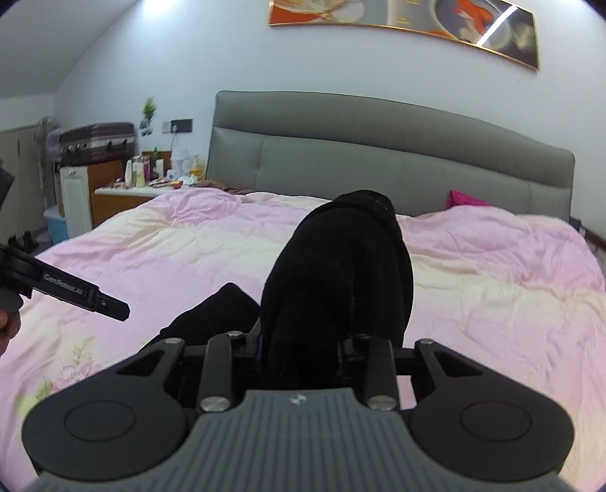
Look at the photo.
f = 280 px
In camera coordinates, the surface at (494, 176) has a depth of 101.6 centimetres.
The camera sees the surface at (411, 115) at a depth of 108.3 centimetres.
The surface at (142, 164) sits 134.9 centimetres from the camera.
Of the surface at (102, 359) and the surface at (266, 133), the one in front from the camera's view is the surface at (102, 359).
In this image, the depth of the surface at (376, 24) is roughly 105.2 centimetres.
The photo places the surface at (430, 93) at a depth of 112.3 centimetres.
